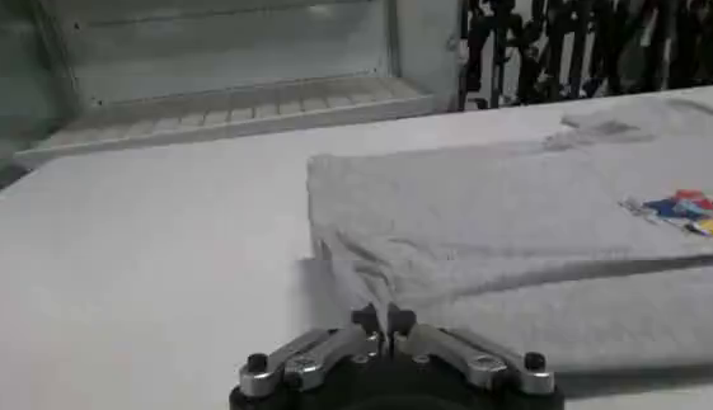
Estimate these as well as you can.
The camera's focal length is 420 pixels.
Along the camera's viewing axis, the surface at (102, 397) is 215 mm out.
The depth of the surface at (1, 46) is 918 mm.
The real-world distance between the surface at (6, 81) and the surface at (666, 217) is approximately 1185 mm.
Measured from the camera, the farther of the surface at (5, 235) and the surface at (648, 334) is the surface at (5, 235).
